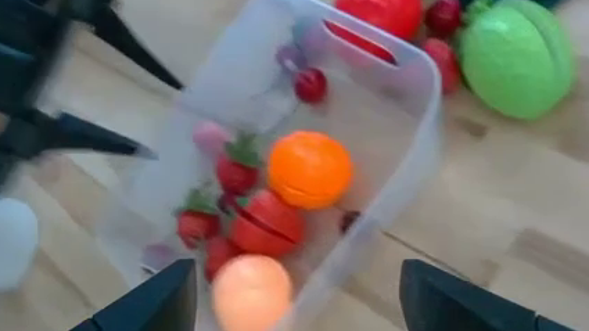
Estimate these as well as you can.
Q: If the photo is trimmed a little at a time from the bottom, which of the orange ball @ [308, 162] or the dark red berry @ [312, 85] gets cut off first?
1. the orange ball 2. the dark red berry
A: 1
Q: Turn the image a quarter turn anticlockwise: which of the dark red berry or the orange ball is then nearer the left-hand edge?
1. the dark red berry 2. the orange ball
A: 1
